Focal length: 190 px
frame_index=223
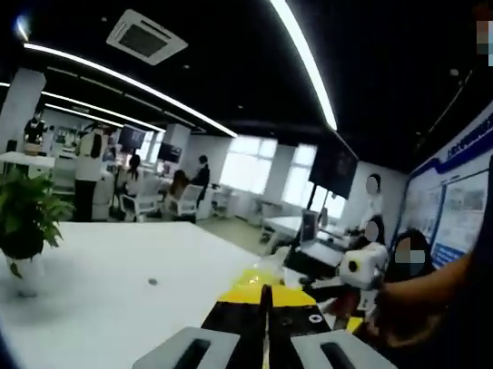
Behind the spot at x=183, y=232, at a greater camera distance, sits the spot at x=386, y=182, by 97 inches.
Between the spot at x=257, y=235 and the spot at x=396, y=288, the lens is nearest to the spot at x=396, y=288.
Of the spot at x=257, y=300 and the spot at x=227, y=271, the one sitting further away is the spot at x=227, y=271.
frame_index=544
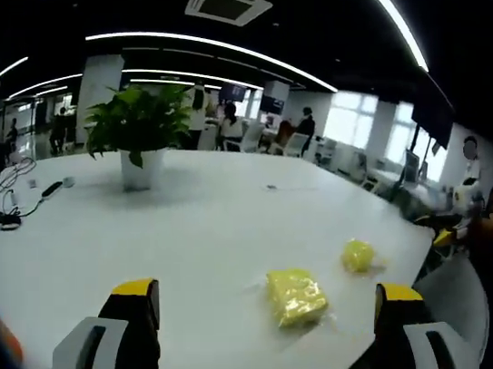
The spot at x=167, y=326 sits 8 inches from the camera.
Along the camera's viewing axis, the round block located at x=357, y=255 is 14 inches out.
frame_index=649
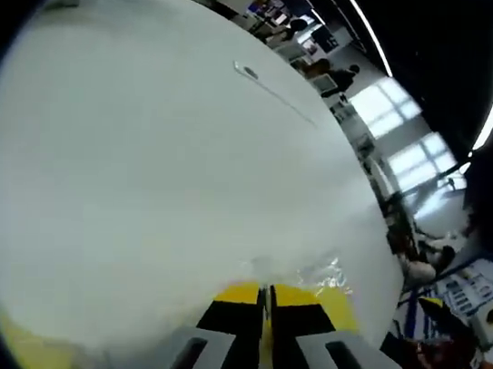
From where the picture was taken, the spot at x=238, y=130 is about 9 inches away.
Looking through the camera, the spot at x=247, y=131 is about 10 inches away.
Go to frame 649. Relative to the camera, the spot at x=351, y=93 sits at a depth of 164 inches.
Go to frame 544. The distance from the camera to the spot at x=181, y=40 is 138 inches.
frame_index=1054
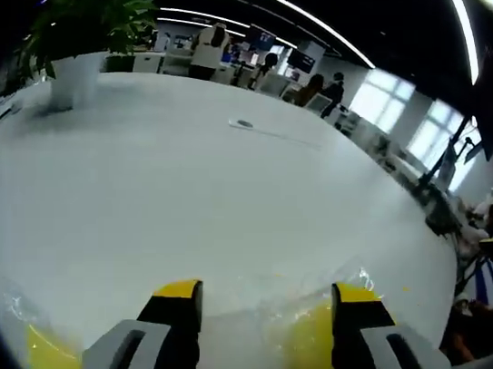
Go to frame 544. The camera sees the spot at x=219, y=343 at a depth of 7 inches.
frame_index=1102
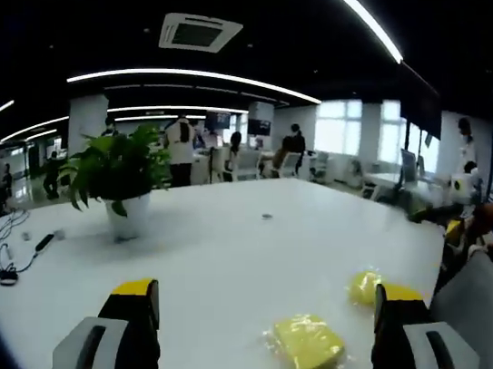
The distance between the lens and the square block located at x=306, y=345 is 7 inches.
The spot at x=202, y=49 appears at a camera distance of 90 inches.
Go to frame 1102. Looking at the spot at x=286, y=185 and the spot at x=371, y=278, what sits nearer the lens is the spot at x=371, y=278.
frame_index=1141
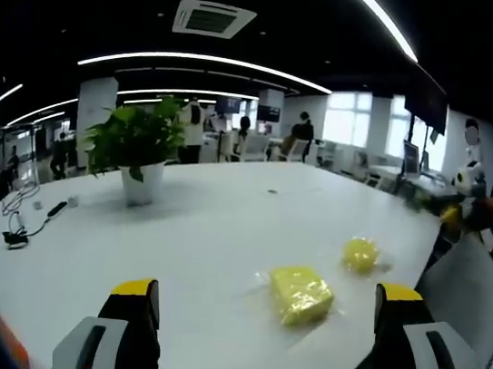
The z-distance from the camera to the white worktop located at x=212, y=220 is 20 inches.
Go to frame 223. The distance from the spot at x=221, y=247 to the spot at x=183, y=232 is 11 inches.
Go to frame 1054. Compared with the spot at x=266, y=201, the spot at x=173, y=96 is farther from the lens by 9 inches.
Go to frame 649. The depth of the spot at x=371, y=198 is 25 inches.
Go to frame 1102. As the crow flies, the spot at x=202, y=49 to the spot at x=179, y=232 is 111 inches.
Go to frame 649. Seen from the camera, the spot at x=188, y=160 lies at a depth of 6 inches.
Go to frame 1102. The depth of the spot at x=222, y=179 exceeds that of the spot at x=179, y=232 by 96 inches.
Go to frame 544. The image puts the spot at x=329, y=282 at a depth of 12 inches.
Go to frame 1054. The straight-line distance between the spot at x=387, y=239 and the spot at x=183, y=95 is 25 inches.
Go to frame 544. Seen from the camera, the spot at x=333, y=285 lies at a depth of 12 inches.
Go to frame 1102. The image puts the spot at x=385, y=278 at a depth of 13 inches.
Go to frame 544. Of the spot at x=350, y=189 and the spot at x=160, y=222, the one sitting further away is the spot at x=350, y=189.
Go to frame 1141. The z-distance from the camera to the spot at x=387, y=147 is 143 inches.
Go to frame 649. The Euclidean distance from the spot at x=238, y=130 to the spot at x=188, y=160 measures 4 inches.
